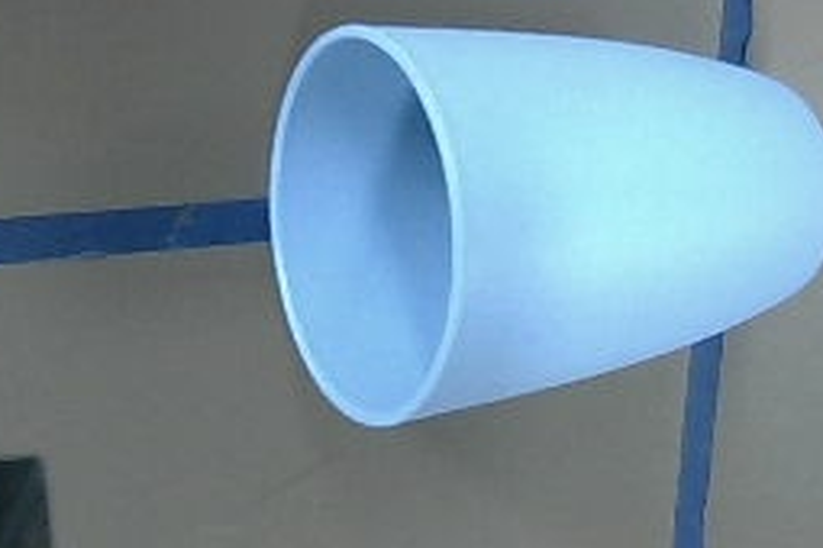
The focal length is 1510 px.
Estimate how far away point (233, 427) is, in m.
0.34
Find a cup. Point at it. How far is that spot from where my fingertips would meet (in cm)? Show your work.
Where the fingertips would meet: pixel (499, 499), depth: about 15.9 cm
Cup: pixel (511, 211), depth: about 26.8 cm
Ahead = object depth - fingertip depth = 26.8 - 15.9 = 10.9 cm
Right of the fingertips: about 1.0 cm
Down from the fingertips: about -2.5 cm
Total distance = sqrt(ahead^2 + right^2 + down^2) = sqrt(10.9^2 + 1.0^2 + (-2.5)^2) = 11.2 cm
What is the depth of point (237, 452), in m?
0.34
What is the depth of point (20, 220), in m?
0.31
